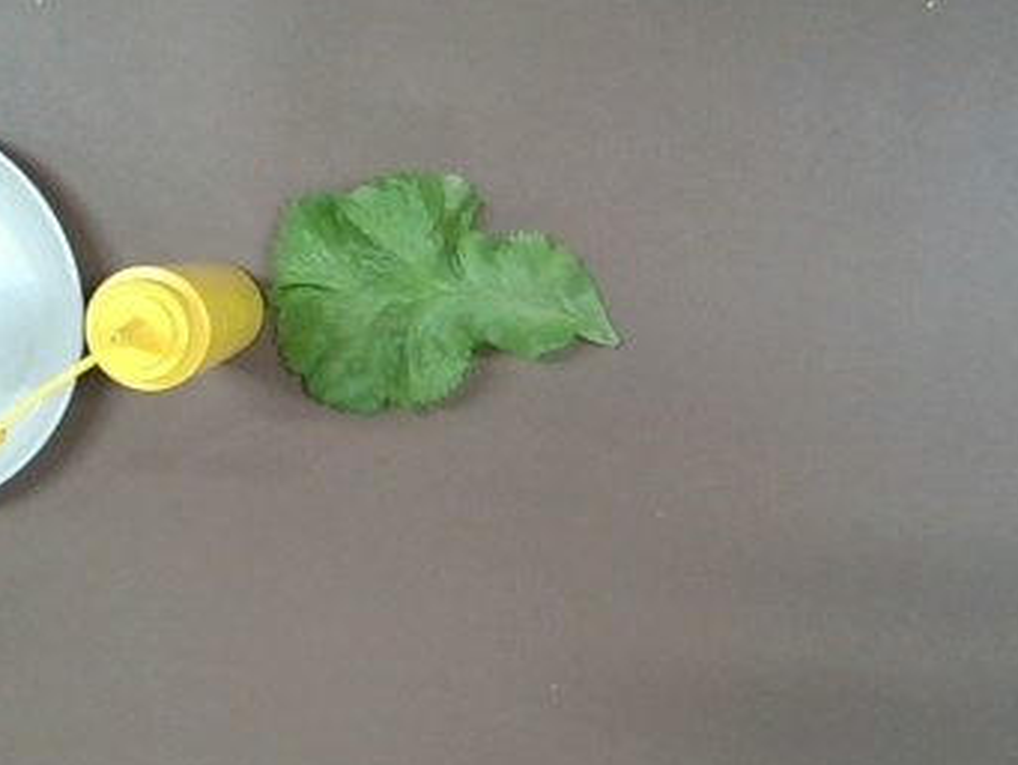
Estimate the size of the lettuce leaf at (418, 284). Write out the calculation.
True span ~ 14.2 cm
Edge pixels: (276, 330), (552, 241)
Apparent span = sqrt((552 - 276)**2 + (330 - 241)**2) = 290 px
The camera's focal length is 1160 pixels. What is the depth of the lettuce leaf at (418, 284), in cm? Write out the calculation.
Distance = focal length * true span / apparent span = 1160 * 14.2 / 290 = 56.8 cm
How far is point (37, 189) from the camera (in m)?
0.54
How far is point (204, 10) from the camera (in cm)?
56.0
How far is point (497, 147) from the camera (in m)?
0.57
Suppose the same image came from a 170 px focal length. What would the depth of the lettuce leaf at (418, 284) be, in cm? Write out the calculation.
Distance = focal length * true span / apparent span = 170 * 14.2 / 290 = 8.3 cm
